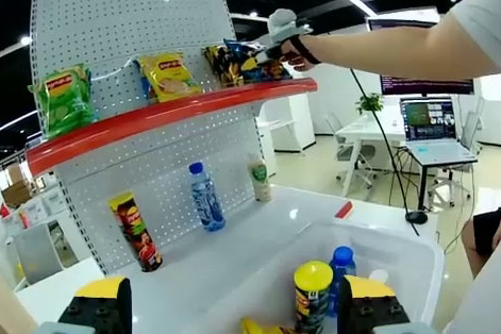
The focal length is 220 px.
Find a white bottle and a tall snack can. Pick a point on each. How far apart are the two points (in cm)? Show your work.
White bottle: at (257, 169), depth: about 74.2 cm
Tall snack can: at (122, 204), depth: about 47.3 cm
Gap in the image plane: about 34.9 cm
Depth gap = 74.2 - 47.3 = 26.9 cm
Distance = sqrt(gap in the image plane^2 + depth gap^2) = sqrt(34.9^2 + 26.9^2) = 44.1 cm
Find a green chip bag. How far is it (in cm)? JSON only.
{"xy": [63, 95], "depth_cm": 28.8}
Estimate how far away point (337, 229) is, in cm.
44.1
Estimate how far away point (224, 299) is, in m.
0.333
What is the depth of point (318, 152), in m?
4.130
